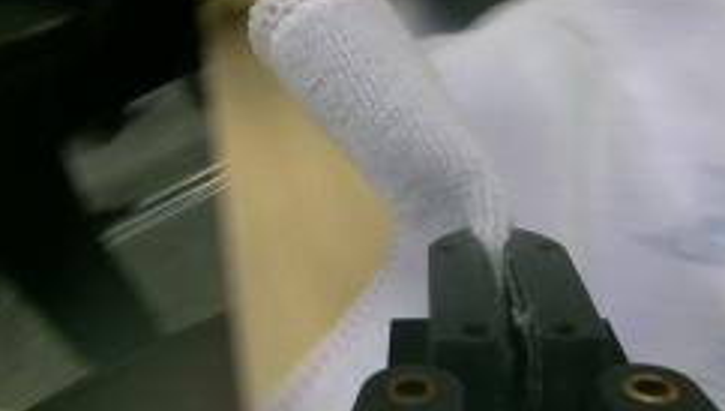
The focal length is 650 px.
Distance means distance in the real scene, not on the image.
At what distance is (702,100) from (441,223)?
0.356ft

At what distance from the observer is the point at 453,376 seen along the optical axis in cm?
7.8

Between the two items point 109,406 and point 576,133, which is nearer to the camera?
point 576,133

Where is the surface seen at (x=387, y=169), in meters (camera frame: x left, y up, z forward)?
(-0.006, 0.008, 0.149)

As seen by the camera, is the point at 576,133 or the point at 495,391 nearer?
the point at 495,391

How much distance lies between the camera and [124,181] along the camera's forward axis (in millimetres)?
1610

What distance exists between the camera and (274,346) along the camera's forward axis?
0.199 m

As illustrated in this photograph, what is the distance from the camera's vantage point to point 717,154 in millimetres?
181

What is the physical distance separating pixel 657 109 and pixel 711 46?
0.110 feet

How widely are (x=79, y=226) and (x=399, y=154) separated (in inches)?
13.25

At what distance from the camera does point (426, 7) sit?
0.262 metres

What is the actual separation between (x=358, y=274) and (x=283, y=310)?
0.085 feet

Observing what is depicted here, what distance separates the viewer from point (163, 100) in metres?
1.785

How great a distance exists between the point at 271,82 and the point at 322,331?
0.457ft

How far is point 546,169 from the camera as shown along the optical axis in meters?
0.201

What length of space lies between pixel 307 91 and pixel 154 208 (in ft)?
4.637

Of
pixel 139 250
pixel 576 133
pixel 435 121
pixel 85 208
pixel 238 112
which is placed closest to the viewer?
pixel 435 121

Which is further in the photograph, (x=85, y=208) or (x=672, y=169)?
(x=85, y=208)

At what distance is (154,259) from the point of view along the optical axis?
1.385m

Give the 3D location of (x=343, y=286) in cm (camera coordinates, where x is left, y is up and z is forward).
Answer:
(0.6, -2.5, 20.5)

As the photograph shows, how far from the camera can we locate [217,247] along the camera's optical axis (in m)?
1.333

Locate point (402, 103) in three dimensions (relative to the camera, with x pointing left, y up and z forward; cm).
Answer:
(-0.9, 2.2, 14.6)

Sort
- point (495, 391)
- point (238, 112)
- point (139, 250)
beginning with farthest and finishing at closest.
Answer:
point (139, 250)
point (238, 112)
point (495, 391)
